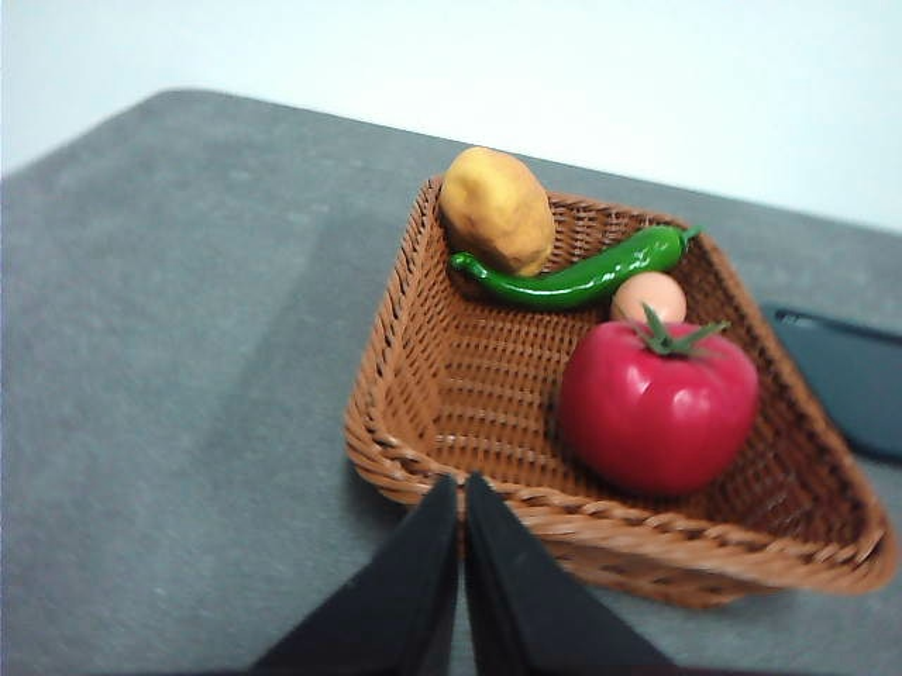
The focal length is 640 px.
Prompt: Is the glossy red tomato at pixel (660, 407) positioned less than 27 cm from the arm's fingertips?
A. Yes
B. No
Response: A.

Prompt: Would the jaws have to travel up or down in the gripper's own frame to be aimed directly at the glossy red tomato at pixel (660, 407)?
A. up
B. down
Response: B.

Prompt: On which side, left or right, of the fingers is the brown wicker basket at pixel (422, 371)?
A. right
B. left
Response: B.

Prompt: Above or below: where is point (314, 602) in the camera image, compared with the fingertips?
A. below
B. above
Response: A.

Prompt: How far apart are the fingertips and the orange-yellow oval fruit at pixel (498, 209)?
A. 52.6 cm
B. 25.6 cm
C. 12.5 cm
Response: B.

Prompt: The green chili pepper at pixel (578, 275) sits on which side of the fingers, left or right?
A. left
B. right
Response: B.

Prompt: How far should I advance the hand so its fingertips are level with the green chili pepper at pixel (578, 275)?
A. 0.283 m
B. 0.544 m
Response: A.

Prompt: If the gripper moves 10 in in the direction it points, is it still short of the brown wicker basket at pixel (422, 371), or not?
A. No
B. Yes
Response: A.

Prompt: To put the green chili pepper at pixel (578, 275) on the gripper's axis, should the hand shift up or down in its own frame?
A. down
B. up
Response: A.

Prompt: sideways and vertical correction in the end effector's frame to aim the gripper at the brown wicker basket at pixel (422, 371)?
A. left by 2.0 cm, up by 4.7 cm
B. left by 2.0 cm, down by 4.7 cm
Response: B.

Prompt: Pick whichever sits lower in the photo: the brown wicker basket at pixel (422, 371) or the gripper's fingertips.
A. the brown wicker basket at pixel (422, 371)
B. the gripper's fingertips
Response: B.

